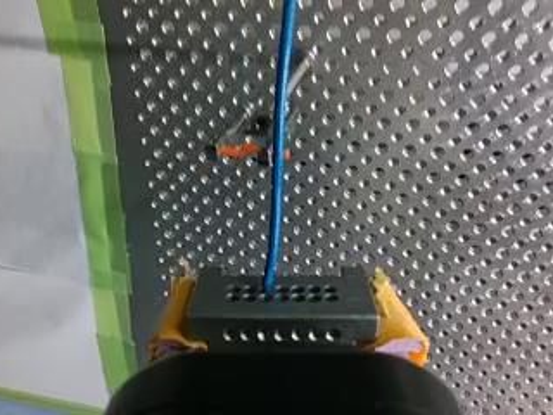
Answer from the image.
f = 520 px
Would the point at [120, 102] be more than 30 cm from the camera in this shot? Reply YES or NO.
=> YES
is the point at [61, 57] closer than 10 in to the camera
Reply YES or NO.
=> NO
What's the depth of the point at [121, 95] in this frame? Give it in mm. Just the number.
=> 416
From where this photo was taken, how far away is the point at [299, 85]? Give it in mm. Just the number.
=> 379
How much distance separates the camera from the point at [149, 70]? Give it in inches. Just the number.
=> 15.7
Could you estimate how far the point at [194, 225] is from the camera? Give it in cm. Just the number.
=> 46.1
